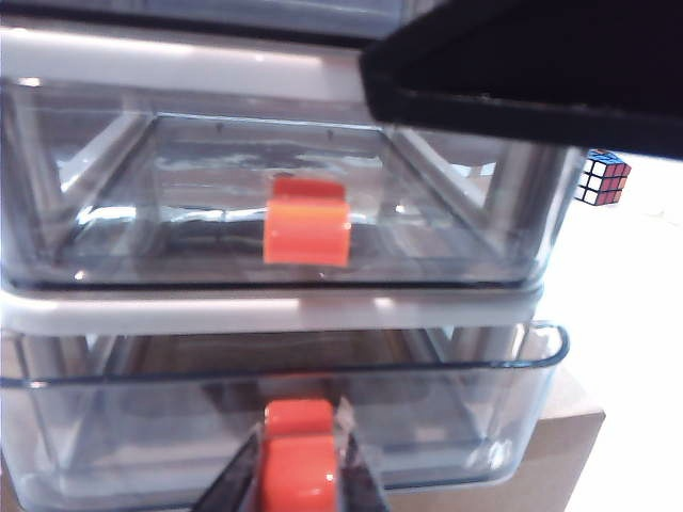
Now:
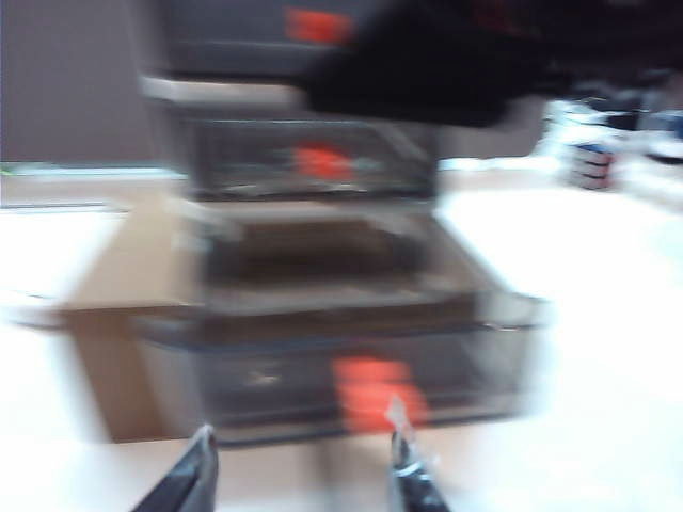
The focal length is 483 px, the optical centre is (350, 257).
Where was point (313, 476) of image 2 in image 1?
out of view
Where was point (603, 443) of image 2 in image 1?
out of view
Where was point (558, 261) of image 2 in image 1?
[627, 329]
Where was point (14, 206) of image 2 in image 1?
out of view
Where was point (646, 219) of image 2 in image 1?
out of view
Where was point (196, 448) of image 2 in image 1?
on the gripper
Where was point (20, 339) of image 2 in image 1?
out of view
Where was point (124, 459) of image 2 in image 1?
out of view
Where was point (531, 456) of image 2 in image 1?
out of view
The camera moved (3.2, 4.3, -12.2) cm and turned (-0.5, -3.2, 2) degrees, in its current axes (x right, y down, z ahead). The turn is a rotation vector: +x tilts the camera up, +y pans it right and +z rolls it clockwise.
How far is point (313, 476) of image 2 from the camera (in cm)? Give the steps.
Same point in image 1: out of view, so can't triangulate
Depth by eye ≈ 27.0 cm
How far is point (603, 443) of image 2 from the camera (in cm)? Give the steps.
Same point in image 1: out of view, so can't triangulate
Depth by eye ≈ 29.1 cm
